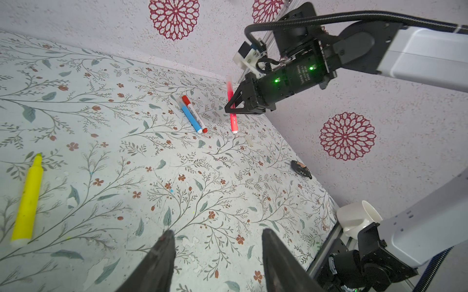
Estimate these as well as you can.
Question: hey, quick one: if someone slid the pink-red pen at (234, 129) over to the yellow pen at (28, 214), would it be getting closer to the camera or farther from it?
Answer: Closer.

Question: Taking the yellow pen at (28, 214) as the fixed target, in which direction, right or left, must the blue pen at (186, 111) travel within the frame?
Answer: Left.

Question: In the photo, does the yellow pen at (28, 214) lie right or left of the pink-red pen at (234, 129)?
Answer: Left.

